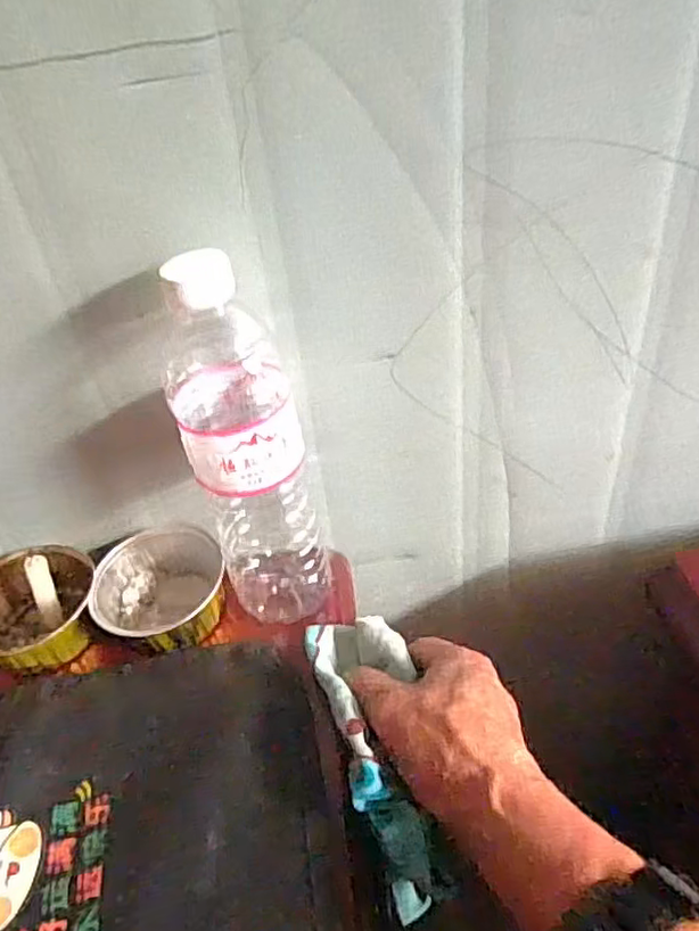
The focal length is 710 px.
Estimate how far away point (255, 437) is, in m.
0.353
